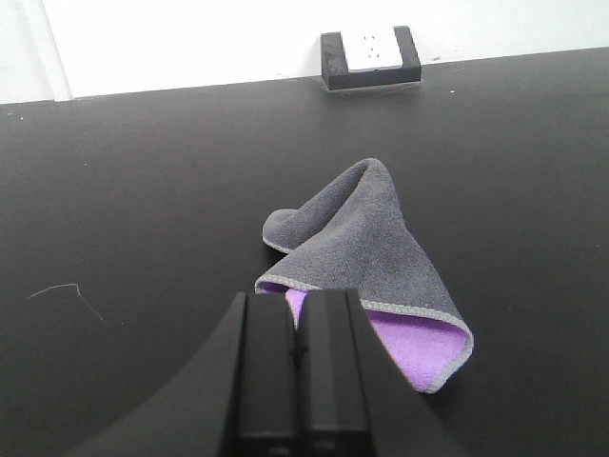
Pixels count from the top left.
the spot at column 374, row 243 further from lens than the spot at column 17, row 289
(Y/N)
N

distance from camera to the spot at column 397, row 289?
It's roughly 0.268 m from the lens.

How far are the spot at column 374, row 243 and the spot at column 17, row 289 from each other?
roughly 0.276 m

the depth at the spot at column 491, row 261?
Looks like 0.361 m.

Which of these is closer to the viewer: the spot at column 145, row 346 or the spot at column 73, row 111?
The spot at column 145, row 346 is nearer the lens.

